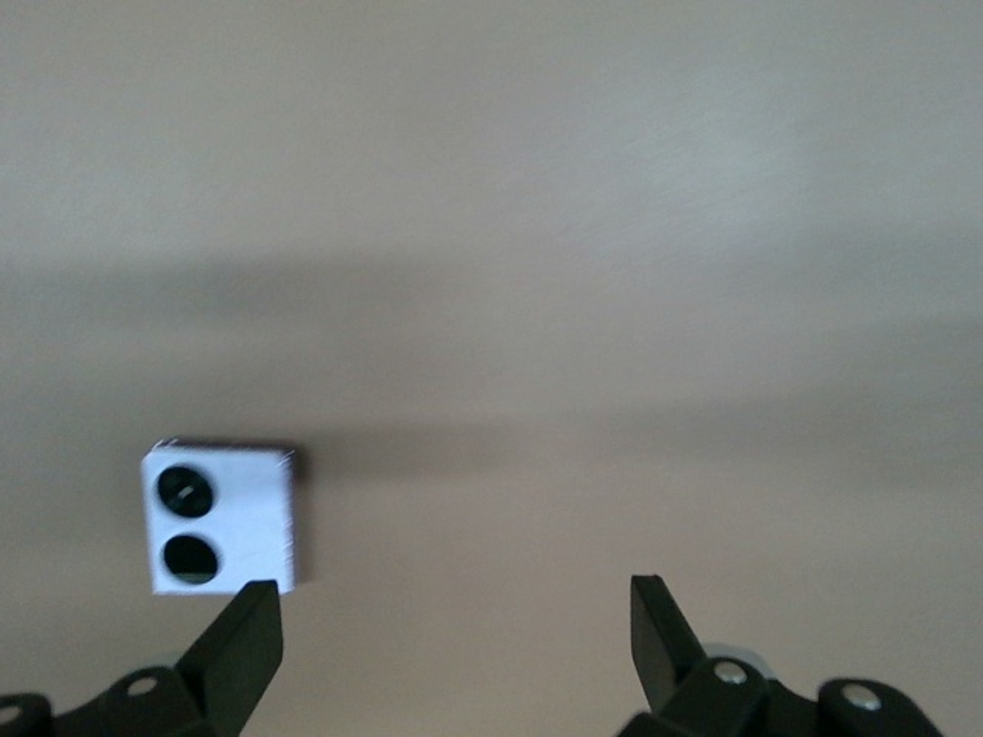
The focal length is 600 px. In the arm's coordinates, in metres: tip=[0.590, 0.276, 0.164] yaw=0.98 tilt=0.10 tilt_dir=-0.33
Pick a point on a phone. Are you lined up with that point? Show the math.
Phone: pixel (220, 521)
Spot straight below the gripper: (464, 415)
Offset right in the image: about -0.131 m
Offset up in the image: about -0.052 m
Image right, in the arm's axes = (cos(yaw), sin(yaw)) = (cos(0.98), sin(0.98)) = (0.557, 0.830)
Image up, in the arm's axes = (-sin(yaw), cos(yaw)) = (-0.830, 0.557)
Move = offset right * image right + offset up * image up = -0.131 * (0.557, 0.830) + (-0.052) * (-0.830, 0.557) = (-0.030, -0.138) m
Target = tip + move = (0.590, 0.276) + (-0.030, -0.138) = (0.560, 0.138) m
Length of the move = sqrt((-0.030)^2 + (-0.138)^2) = 0.141 m
Lined up (within 0.02 m)? 0.141 >= 0.02, so no
